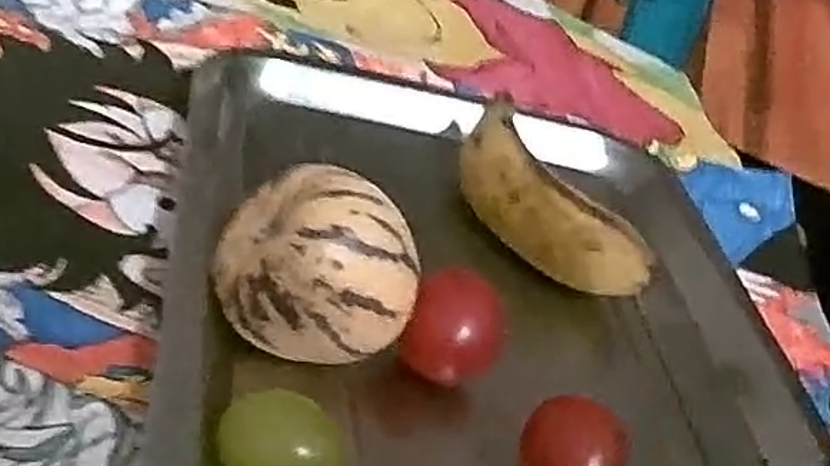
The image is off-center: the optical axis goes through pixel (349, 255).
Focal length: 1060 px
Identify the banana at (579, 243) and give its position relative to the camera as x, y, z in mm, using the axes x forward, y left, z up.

(347, -77, 13)

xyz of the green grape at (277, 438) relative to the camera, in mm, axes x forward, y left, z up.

(230, 15, -34)

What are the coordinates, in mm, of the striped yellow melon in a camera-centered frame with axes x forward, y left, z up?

(257, 7, 6)

